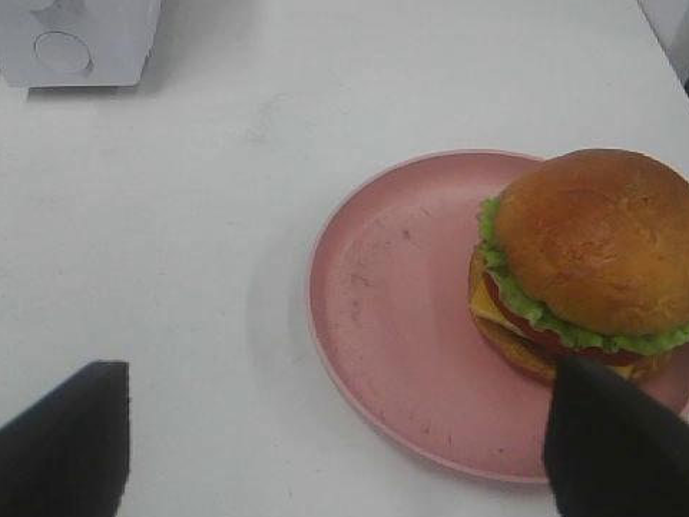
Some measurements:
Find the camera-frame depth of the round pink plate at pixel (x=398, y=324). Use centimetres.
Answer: About 39.4 centimetres from the camera.
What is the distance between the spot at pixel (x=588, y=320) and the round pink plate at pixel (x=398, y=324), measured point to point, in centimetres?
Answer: roughly 10.8 centimetres
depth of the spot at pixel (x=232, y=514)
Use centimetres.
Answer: The spot at pixel (x=232, y=514) sits about 34.2 centimetres away.
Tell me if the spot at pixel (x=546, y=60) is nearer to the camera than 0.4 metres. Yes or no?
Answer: No.
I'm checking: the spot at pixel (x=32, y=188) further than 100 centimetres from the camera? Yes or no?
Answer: No.
